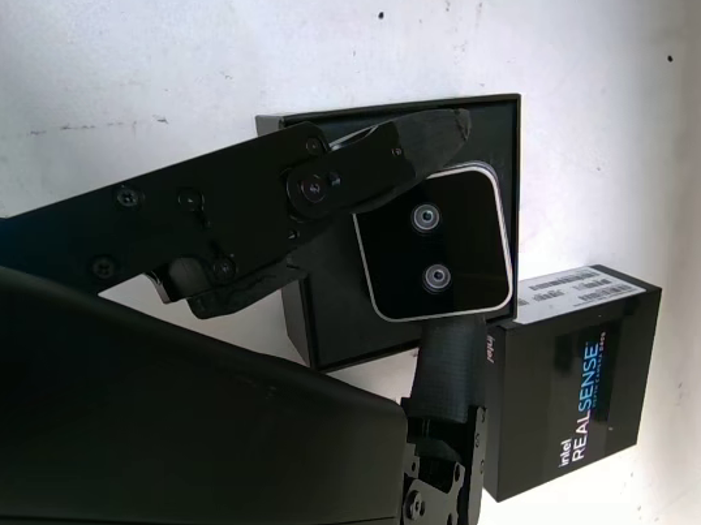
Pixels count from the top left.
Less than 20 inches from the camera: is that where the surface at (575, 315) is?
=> yep
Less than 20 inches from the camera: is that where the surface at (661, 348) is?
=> yep
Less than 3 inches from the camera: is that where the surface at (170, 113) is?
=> nope
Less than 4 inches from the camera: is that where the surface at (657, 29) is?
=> nope
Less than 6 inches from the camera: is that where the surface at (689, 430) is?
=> nope
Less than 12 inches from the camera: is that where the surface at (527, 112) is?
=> yep
